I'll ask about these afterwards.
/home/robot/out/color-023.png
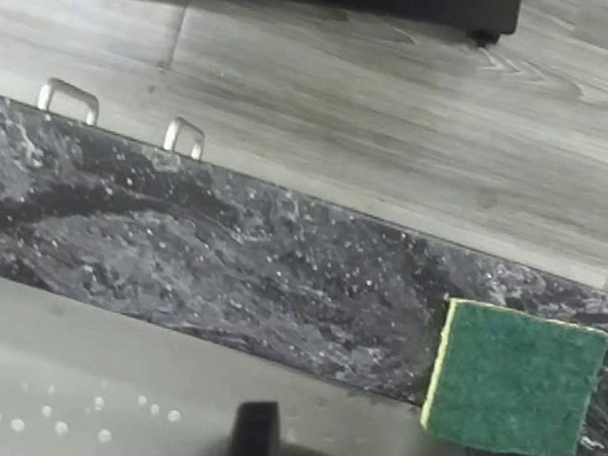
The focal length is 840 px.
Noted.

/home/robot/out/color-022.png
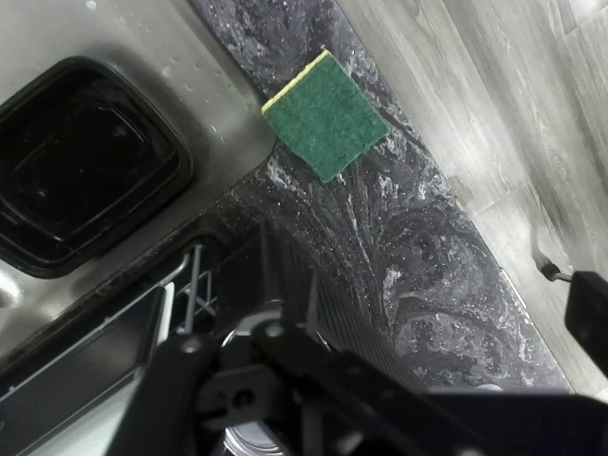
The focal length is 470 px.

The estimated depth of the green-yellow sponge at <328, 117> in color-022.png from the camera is 36.1 cm.
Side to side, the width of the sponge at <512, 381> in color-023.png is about 8.1 cm.
